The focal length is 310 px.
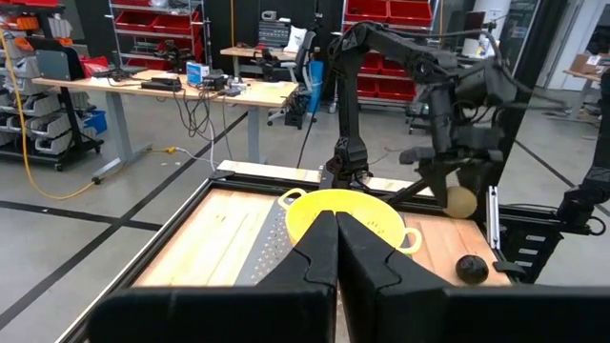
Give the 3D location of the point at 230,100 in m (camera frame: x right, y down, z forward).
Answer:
(-0.515, -0.491, 2.052)

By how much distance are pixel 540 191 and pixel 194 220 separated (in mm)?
3110

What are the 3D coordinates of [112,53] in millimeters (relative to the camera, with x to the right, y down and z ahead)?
(-2972, -1841, 4666)

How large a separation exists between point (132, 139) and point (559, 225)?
3.50 m

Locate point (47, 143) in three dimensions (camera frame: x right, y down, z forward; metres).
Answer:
(-2.140, -0.254, 2.509)

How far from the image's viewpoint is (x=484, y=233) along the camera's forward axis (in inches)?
30.08

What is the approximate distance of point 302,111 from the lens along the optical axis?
2402 millimetres

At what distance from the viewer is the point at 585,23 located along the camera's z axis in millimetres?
4549

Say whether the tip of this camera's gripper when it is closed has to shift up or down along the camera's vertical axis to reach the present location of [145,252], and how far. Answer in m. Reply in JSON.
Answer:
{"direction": "down", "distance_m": 0.139}

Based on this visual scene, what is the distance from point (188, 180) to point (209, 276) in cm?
217.4

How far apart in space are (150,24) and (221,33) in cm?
101.6

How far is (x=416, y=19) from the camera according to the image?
4.08m

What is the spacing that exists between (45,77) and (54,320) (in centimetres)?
175.1

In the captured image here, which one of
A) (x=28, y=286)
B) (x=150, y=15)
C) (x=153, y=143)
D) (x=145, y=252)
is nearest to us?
(x=145, y=252)

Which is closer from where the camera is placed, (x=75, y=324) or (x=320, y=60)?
(x=75, y=324)

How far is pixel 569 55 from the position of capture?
15.612 feet

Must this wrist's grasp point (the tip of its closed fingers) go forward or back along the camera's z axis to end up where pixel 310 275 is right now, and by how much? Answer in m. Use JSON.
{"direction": "back", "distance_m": 0.047}

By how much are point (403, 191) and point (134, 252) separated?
1.65 meters

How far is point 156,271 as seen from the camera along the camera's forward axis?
0.59m

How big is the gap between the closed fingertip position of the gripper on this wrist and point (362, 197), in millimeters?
356

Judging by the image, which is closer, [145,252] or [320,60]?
[145,252]

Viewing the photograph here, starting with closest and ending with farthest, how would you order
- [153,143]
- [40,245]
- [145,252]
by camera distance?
[145,252] < [40,245] < [153,143]

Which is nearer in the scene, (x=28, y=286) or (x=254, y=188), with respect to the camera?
(x=254, y=188)

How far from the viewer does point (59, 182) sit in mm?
2409

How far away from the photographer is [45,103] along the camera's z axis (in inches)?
94.73

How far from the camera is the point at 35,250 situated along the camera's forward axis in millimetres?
1756

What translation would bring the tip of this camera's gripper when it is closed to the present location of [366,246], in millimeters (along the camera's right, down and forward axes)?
(5, -1, -32)
